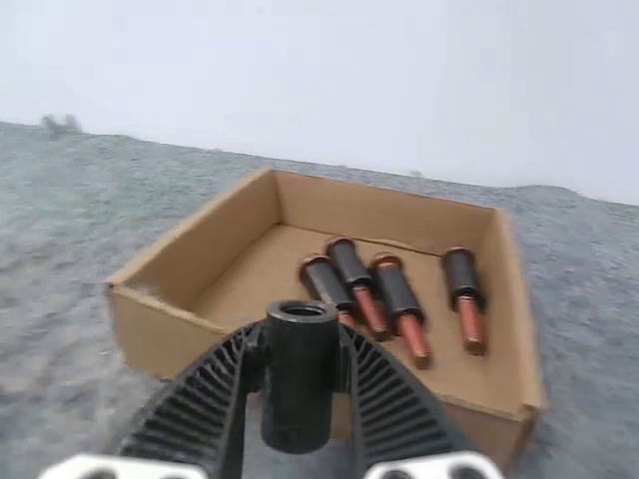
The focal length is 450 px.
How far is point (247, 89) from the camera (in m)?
0.421
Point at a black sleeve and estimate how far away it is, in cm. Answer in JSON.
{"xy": [298, 374], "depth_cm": 11.1}
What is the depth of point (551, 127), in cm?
37.8
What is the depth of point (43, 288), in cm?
24.8
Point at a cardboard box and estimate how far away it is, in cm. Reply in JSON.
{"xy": [161, 330], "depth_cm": 16.8}
